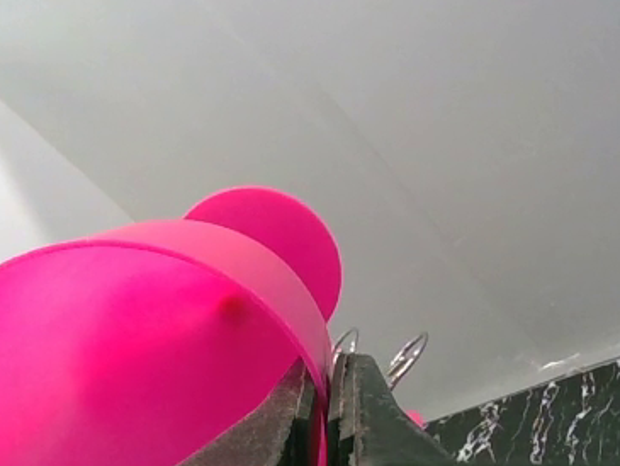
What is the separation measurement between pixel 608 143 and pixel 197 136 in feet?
1.763

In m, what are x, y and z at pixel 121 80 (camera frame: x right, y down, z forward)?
(-0.255, -0.205, 0.954)

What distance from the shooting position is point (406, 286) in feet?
3.083

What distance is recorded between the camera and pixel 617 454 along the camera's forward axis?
0.683m

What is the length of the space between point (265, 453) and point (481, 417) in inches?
36.42

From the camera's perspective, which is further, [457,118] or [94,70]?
[94,70]

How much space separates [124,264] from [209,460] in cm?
10.5

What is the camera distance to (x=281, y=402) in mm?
109

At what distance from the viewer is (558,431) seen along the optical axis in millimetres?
789

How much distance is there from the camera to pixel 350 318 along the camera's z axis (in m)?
1.031

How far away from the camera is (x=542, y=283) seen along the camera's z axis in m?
0.831

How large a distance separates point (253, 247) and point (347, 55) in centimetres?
66.5

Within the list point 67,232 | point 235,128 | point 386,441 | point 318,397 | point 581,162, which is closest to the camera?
point 386,441

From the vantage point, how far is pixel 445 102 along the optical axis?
2.482ft

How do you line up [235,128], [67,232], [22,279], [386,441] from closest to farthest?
[386,441] < [22,279] < [235,128] < [67,232]

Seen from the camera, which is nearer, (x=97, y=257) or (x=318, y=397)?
(x=318, y=397)

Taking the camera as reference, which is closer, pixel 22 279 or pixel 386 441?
pixel 386 441

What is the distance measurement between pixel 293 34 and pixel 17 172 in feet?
1.586

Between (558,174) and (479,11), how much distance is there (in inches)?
7.82

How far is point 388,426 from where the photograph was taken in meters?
0.095

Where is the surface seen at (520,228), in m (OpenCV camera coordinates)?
(0.258, -0.005, 0.802)

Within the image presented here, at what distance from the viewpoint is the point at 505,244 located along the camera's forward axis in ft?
2.707

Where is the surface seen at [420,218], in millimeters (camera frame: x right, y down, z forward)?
(144, -18, 864)
